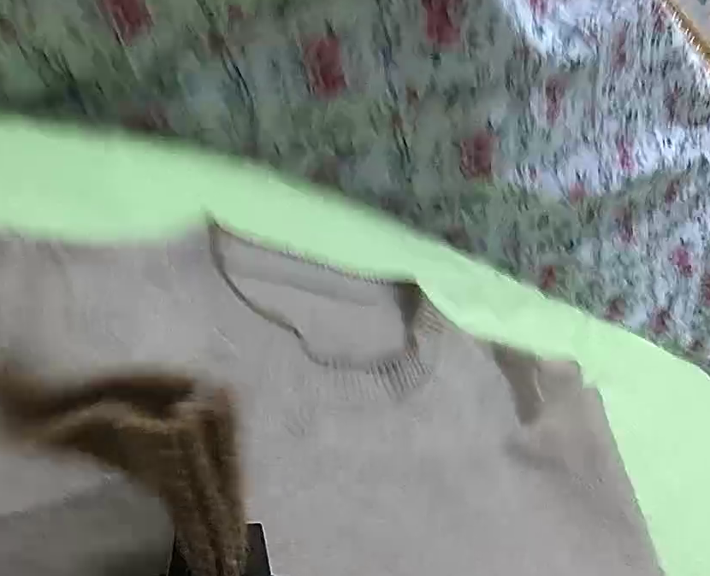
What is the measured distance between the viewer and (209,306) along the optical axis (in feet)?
0.829

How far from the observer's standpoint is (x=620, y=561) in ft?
0.991

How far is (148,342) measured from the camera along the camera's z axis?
0.725ft

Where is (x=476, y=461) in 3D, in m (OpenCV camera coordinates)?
(0.075, 0.098, 0.300)

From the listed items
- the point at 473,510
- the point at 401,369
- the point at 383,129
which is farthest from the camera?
the point at 383,129

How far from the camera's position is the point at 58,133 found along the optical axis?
0.301 metres

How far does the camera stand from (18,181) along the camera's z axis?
0.252 metres

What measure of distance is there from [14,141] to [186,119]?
0.124 metres

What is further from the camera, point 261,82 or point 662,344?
point 662,344

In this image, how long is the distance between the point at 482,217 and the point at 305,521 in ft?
1.176

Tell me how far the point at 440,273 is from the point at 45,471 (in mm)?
343

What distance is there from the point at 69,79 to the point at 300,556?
32.9cm

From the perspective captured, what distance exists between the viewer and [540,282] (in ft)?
1.852

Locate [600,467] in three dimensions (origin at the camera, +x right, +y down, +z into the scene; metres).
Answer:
(0.193, 0.120, 0.357)

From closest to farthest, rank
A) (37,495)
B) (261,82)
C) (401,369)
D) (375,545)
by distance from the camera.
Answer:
(37,495), (375,545), (401,369), (261,82)

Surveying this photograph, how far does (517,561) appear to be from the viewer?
259mm

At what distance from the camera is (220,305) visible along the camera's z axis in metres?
0.257

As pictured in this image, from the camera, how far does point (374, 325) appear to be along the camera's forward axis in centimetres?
31.9

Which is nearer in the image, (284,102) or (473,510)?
(473,510)

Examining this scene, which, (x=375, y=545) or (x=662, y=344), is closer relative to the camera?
(x=375, y=545)

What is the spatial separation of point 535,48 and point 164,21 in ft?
0.929

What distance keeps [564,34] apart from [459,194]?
0.611 feet

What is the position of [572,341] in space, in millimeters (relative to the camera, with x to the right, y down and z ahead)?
(227, 43, 518)
